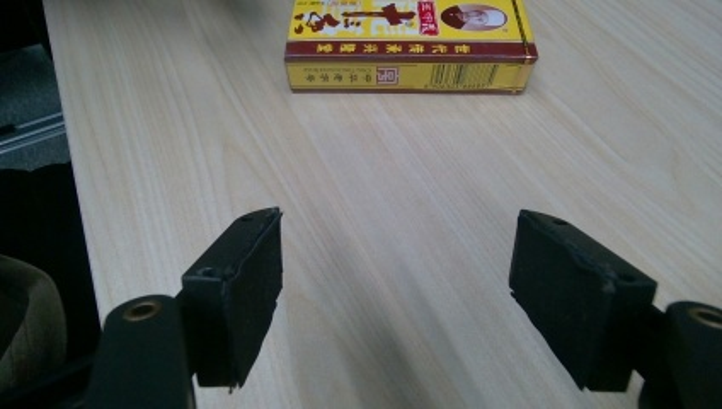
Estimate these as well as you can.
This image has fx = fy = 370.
<question>Compare the depth of pixel column 263, row 26 and pixel column 378, row 365. Which is farther?</question>
<answer>Pixel column 263, row 26 is more distant.</answer>
<question>Compare the depth of the box @ column 409, row 41 and pixel column 159, row 338. Which is farther?</question>
<answer>The box @ column 409, row 41 is more distant.</answer>
<question>Compare the depth of pixel column 118, row 328 and pixel column 540, row 174. Which is farther?</question>
<answer>Pixel column 540, row 174 is more distant.</answer>
<question>Compare the depth of pixel column 19, row 121 and pixel column 74, row 300. Which is farther?</question>
<answer>Pixel column 19, row 121 is more distant.</answer>
<question>dist the box @ column 409, row 41 to pixel column 378, row 365?</question>
<answer>The distance is about 14.4 cm.</answer>
<question>How far off is pixel column 118, row 328 from pixel column 19, row 121?</question>
<answer>Approximately 127.3 cm.</answer>
<question>Measure how far pixel column 540, row 174 and pixel column 263, row 26 are from each other.</question>
<answer>Best guess: 17.8 cm.</answer>
<question>How long would a straight line from pixel column 74, row 300 to pixel column 159, row 338 be?</question>
<answer>Just about 22.9 cm.</answer>
